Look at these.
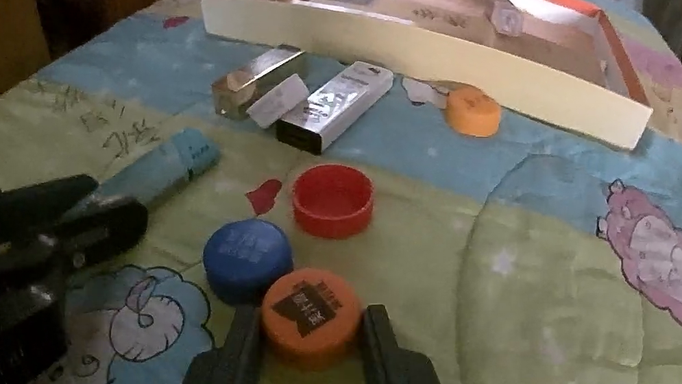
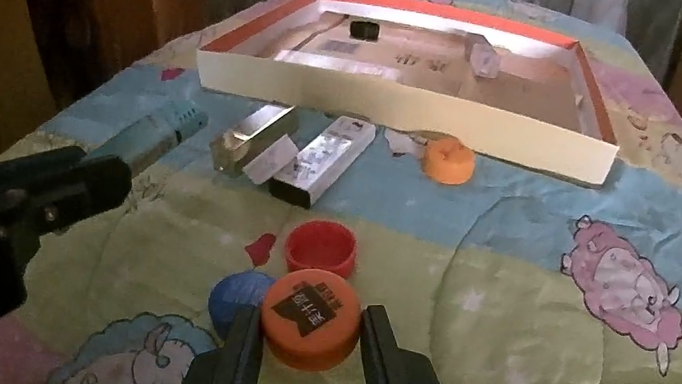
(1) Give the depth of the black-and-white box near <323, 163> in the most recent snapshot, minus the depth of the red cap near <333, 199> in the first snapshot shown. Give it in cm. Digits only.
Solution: 6.4
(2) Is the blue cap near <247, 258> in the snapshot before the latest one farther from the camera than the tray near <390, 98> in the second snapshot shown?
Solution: no
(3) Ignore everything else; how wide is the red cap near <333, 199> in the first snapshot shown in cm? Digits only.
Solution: 3.1
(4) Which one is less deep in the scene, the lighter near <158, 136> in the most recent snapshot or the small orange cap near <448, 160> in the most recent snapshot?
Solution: lighter
